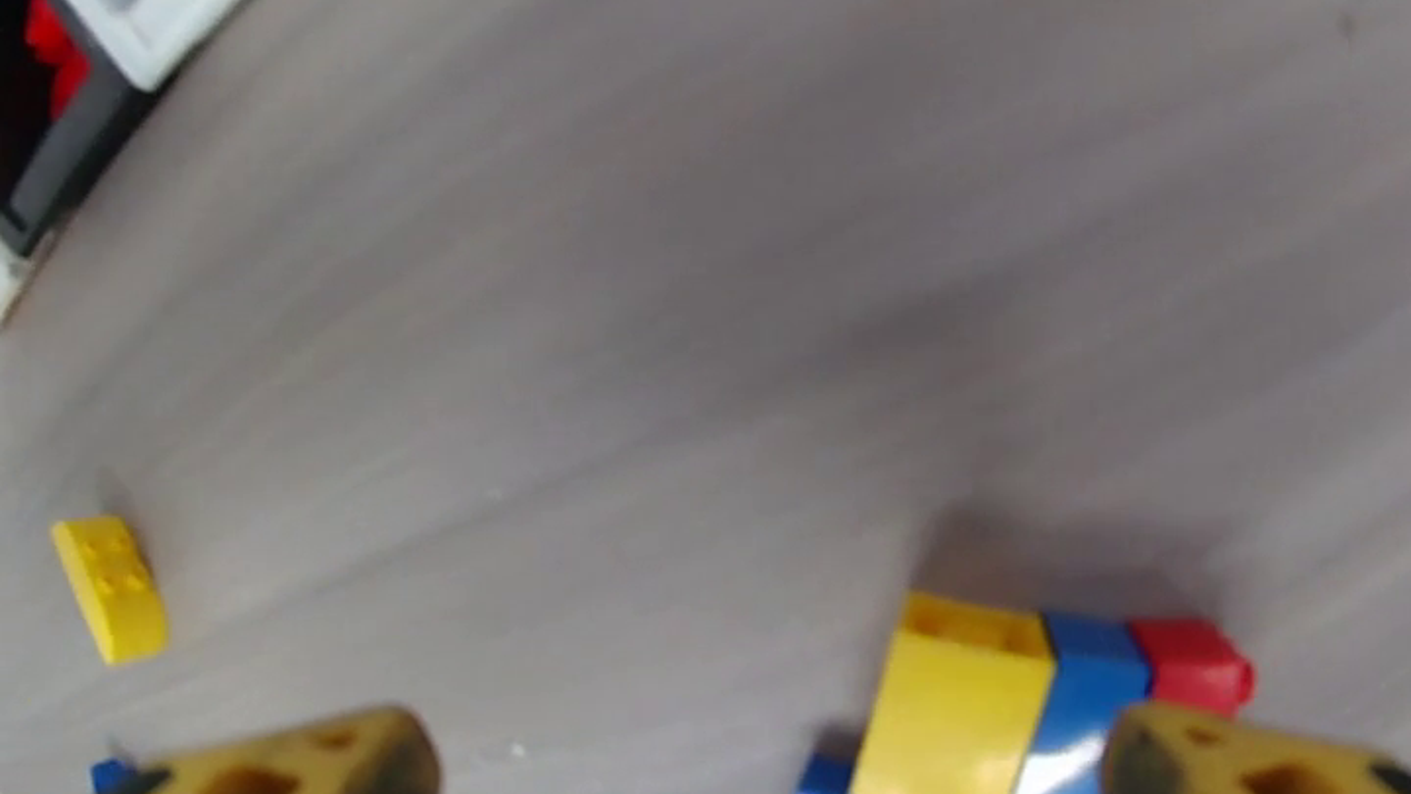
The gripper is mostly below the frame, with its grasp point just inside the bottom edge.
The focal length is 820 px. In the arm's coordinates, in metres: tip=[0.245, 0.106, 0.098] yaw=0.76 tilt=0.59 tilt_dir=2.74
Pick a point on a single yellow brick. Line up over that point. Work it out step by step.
Single yellow brick: pixel (108, 587)
Where the gripper would land: (888, 603)
Gap right in the image ≈ -0.277 m
Gap up in the image ≈ -0.027 m
Image right, in the arm's axes = (cos(yaw), sin(yaw)) = (cos(0.76), sin(0.76)) = (0.725, 0.689)
Image up, in the arm's axes = (-sin(yaw), cos(yaw)) = (-0.689, 0.725)
Move = gap right * image right + gap up * image up = -0.277 * (0.725, 0.689) + (-0.027) * (-0.689, 0.725) = (-0.182, -0.210) m
Target = tip + move = (0.245, 0.106) + (-0.182, -0.210) = (0.063, -0.104) m
Distance to move = sqrt((-0.182)^2 + (-0.210)^2) = 0.278 m
Lined up to begin with (within 0.02 m)? 0.278 >= 0.02, so no
